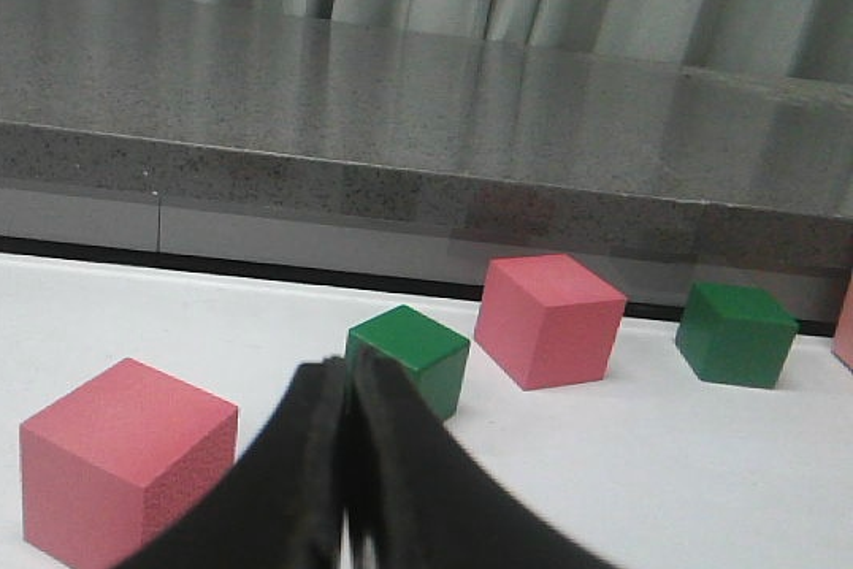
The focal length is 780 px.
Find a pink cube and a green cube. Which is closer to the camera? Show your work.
Pink cube: at (135, 444), depth ≈ 29.9 cm
Green cube: at (432, 352), depth ≈ 40.6 cm
Depths: 29.9 < 40.6
Closer to the camera: pink cube
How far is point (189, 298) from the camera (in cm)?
52.2
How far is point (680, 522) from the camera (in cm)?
38.5
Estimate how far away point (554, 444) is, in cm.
42.9
